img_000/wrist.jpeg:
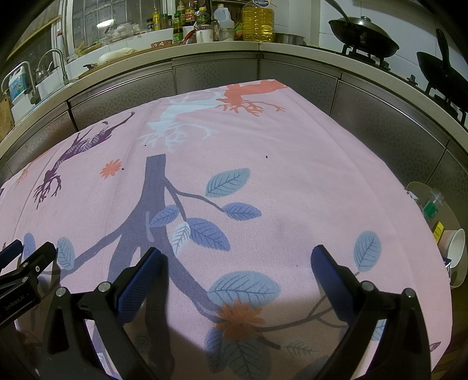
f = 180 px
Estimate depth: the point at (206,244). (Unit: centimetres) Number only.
11.6

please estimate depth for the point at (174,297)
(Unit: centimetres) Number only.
9.3

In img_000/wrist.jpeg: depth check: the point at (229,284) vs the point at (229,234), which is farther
point at (229,234)

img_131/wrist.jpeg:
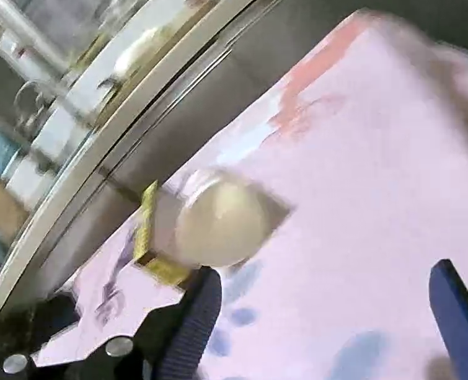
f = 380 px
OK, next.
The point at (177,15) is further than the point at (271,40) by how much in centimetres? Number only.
38.1

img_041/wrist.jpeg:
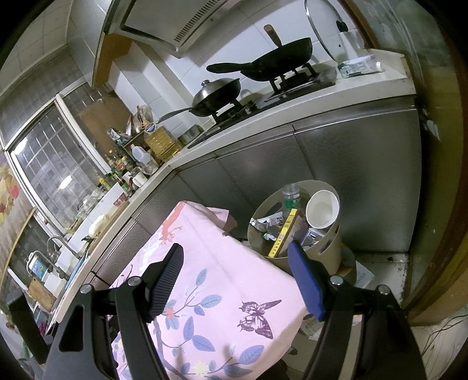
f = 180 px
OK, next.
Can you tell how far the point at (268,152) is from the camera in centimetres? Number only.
56.5

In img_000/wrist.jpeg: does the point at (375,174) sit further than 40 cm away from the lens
no

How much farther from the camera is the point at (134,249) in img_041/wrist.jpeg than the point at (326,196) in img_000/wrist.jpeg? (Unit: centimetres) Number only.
66.3

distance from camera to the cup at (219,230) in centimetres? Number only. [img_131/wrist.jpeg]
29.2

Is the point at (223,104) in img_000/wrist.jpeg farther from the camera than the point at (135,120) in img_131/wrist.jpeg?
no

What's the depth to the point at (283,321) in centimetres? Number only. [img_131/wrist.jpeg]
23.5

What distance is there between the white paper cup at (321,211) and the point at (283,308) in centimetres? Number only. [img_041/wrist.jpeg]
19.8

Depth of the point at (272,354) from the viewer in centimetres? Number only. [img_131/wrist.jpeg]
22.5

